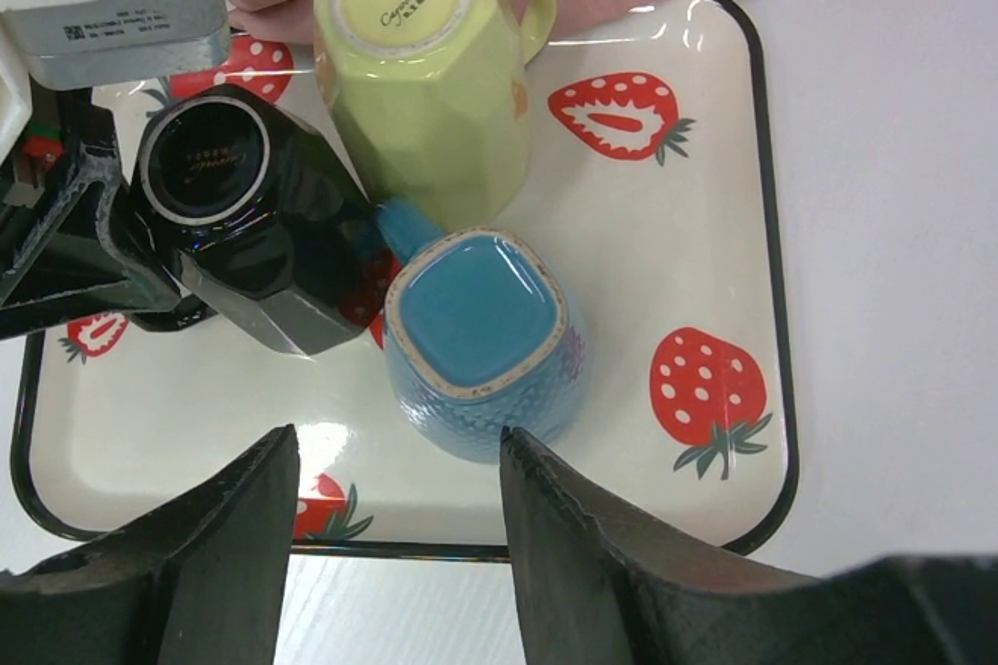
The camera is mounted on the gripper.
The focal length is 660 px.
Were the photo printed and hung upside down on a wall, which of the yellow-green mug @ (x=418, y=59) or the blue mug @ (x=485, y=332) would be seen nearer the floor?
the yellow-green mug
If the image is read out row by row starting from the top, is the yellow-green mug @ (x=418, y=59) reached before the blue mug @ (x=485, y=332)?
yes
